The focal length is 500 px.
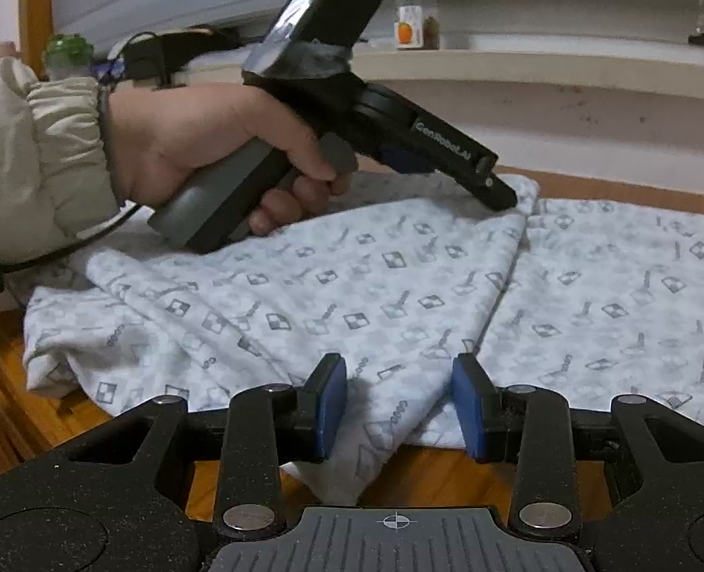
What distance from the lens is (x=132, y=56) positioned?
0.65 meters

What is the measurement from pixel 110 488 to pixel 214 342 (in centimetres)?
12.4

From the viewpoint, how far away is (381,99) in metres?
0.25

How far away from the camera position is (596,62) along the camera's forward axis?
340 mm

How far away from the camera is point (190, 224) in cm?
26.1

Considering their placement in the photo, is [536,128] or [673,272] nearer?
[673,272]

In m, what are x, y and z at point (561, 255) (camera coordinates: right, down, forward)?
(0.112, -0.015, 0.256)

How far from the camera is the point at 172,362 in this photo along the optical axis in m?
0.18

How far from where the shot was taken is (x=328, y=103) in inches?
9.91

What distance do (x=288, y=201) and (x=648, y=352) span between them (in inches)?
7.87

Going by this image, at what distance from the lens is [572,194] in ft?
1.24

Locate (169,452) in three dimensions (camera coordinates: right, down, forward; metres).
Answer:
(-0.030, 0.027, 0.076)

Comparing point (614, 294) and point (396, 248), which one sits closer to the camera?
point (614, 294)

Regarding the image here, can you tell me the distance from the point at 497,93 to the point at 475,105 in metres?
0.03

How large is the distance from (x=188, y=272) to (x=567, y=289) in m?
0.18

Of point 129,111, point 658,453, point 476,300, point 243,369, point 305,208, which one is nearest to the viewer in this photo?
point 658,453

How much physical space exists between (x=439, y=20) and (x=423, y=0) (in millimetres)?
58

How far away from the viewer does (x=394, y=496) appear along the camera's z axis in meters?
0.13

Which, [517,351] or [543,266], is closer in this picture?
[517,351]

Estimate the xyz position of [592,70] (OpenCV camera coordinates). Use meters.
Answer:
(0.191, -0.170, 0.345)

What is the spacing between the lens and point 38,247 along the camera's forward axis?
0.24 metres

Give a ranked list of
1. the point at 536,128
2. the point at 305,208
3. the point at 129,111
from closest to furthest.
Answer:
the point at 129,111 → the point at 305,208 → the point at 536,128

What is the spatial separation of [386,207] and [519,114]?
0.23 metres
